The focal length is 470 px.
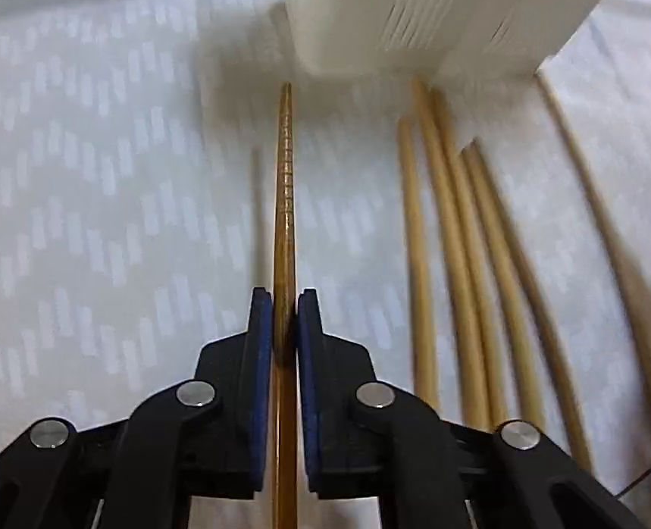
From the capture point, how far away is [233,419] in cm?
8.0

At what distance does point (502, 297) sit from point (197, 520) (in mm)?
134

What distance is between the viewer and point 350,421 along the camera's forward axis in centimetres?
8.1

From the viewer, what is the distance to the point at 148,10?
0.180m

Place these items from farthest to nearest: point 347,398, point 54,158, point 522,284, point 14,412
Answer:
point 522,284, point 54,158, point 14,412, point 347,398

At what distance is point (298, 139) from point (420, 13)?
0.226 ft

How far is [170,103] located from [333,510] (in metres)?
0.160

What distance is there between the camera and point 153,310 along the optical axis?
0.145 metres

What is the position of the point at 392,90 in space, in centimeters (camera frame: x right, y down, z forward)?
(3.0, -7.4, 19.2)

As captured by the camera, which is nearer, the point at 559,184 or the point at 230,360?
the point at 230,360

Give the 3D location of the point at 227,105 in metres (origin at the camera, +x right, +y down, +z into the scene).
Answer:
(-0.038, -0.062, 0.173)

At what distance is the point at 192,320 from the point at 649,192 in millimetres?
238

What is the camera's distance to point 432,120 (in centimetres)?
18.9

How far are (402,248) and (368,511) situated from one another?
9.5cm

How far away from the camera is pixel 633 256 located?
7.68 inches

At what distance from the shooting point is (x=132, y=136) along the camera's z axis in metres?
0.161

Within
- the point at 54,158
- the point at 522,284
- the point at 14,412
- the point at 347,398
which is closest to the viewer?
the point at 347,398

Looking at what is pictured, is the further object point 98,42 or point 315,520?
point 98,42

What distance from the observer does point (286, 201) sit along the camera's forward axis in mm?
150

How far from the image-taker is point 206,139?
167 millimetres

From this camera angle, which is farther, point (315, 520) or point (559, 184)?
point (559, 184)

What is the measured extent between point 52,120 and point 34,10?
0.238 feet

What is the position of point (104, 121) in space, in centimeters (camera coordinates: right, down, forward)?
(-8.5, -5.4, 16.0)
